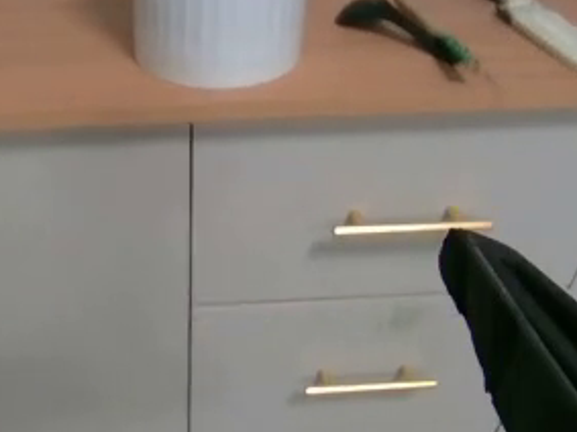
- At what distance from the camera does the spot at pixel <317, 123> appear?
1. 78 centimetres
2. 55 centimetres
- 2. 55 centimetres
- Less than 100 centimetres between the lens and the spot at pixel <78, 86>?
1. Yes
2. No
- 1. Yes
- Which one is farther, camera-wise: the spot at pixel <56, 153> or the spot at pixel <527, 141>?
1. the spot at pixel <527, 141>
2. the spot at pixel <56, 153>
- 1. the spot at pixel <527, 141>
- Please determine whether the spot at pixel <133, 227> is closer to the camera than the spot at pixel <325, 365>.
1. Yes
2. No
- 1. Yes
